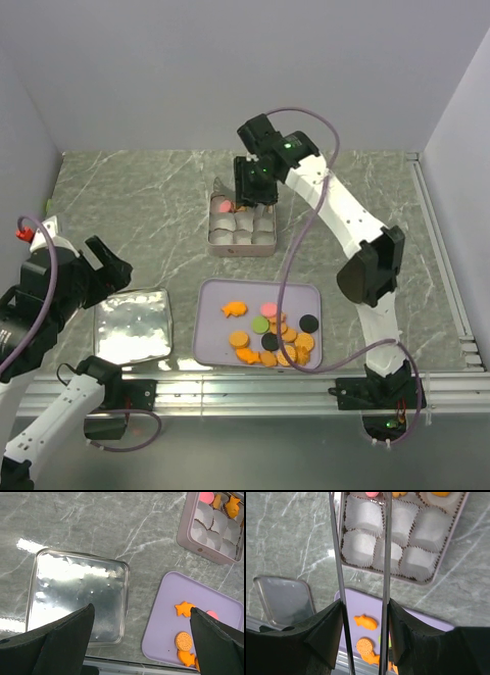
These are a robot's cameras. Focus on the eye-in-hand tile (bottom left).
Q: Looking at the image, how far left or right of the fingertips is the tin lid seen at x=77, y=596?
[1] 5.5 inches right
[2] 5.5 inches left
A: 2
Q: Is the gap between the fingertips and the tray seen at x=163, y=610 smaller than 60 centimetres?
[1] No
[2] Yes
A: 2
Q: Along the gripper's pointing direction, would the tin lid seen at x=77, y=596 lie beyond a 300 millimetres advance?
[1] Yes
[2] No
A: 2
